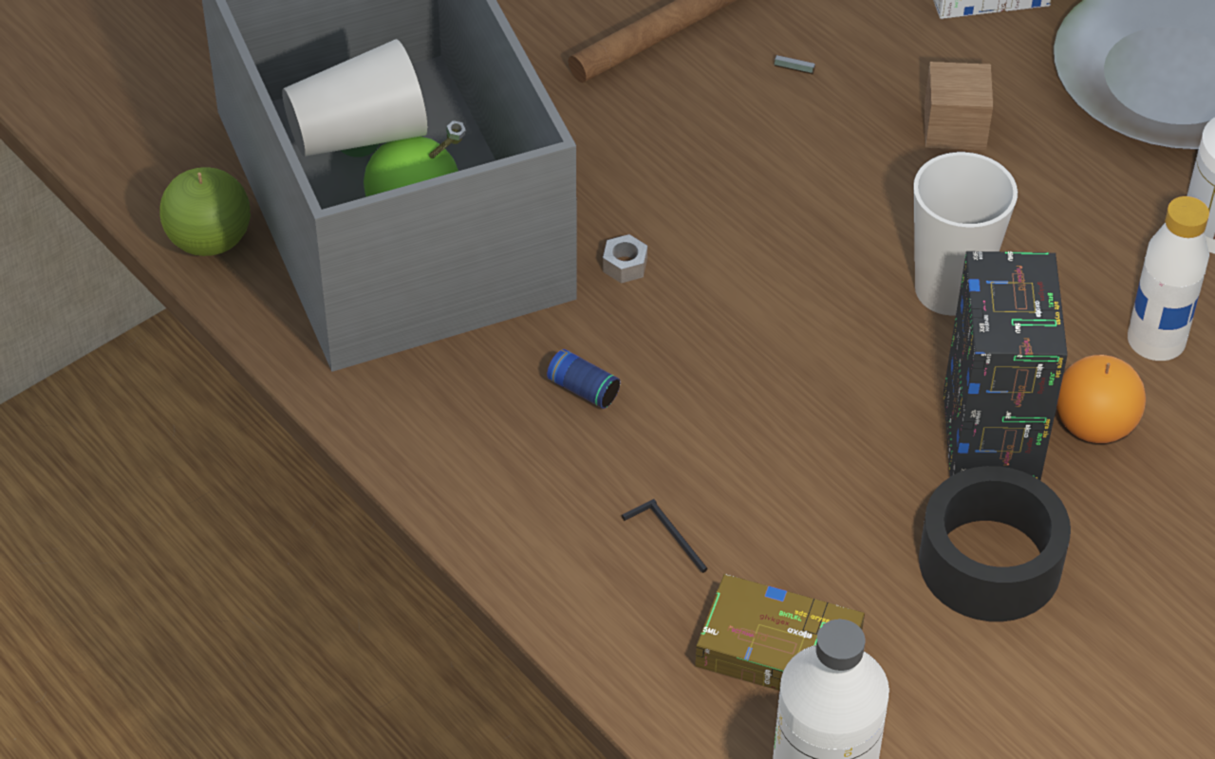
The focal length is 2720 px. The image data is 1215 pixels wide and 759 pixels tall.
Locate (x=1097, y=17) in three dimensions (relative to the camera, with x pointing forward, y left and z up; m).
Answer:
(2.307, -0.416, 0.307)

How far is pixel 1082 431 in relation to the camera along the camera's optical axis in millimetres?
2003

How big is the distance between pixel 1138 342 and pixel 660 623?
1.469ft

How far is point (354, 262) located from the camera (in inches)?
78.28

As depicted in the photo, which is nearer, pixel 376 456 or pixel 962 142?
pixel 376 456

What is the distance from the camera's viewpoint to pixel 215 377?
3024mm

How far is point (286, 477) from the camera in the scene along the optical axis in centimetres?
293.4

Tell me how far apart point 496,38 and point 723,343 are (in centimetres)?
29.2

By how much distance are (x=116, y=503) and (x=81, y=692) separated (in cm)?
24.0

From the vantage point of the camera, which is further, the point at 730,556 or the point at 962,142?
the point at 962,142

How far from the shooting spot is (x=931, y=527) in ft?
6.300

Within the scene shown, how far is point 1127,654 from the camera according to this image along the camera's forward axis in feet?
6.268

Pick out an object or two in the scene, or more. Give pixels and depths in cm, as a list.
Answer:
- cube [958,105]: 218.8 cm
- cup [957,221]: 211.0 cm

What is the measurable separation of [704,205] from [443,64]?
26.7 centimetres

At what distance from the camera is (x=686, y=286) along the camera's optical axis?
2128mm

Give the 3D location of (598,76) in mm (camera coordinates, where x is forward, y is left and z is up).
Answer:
(2277, 8, 254)

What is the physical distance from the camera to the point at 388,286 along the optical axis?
2022 millimetres
